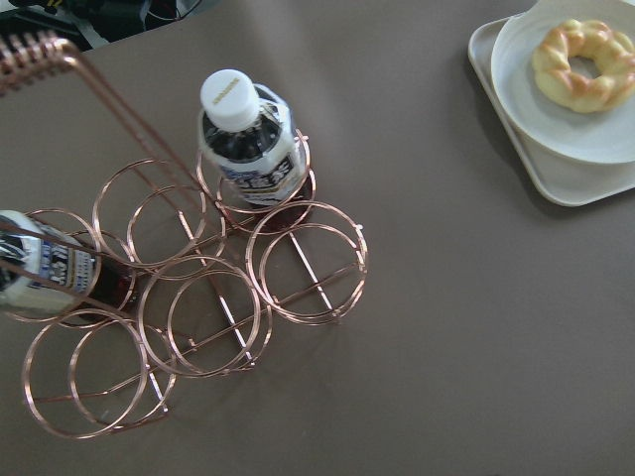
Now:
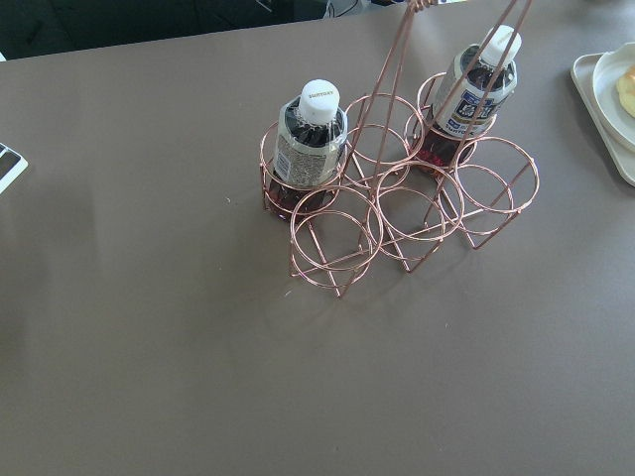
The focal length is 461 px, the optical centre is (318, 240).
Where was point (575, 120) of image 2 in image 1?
[477, 118]
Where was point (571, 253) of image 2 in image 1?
[468, 311]
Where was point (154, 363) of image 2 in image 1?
out of view
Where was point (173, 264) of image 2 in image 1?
out of view
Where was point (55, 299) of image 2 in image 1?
out of view
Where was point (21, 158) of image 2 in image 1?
out of view
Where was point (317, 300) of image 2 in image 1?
[142, 421]
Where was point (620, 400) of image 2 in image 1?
out of view
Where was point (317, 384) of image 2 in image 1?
out of view
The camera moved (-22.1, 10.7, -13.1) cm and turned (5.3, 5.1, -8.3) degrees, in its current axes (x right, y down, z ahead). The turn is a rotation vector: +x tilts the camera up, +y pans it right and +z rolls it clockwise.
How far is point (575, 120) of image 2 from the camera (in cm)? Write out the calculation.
In image 1: (477, 118)
Lens distortion: small
Corrected for the turn = (477, 118) rotated by (-5.3, -5.1, 8.3) degrees = (442, 185)
Parallax in x = 442 - 575 = -133 px
Pixels from centre = 442 - 318 = 124 px
Depth = (focal length · move right - pixels from centre · move ahead) / parallax = (461 · (-22.1) - 124 · (-13.1)) / (-133) = (-10188.1 - (-1624.4)) / (-133) = -8563.7 / (-133) = 64.4 cm
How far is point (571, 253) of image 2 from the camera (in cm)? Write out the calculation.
In image 1: (468, 311)
Lens distortion: small
Corrected for the turn = (468, 311) rotated by (-5.3, -5.1, 8.3) degrees = (412, 371)
Parallax in x = 412 - 571 = -159 px
Pixels from centre = 412 - 318 = 94 px
Depth = (focal length · move right - pixels from centre · move ahead) / parallax = (461 · (-22.1) - 94 · (-13.1)) / (-159) = (-10188.1 - (-1231.4)) / (-159) = -8956.7 / (-159) = 56.3 cm
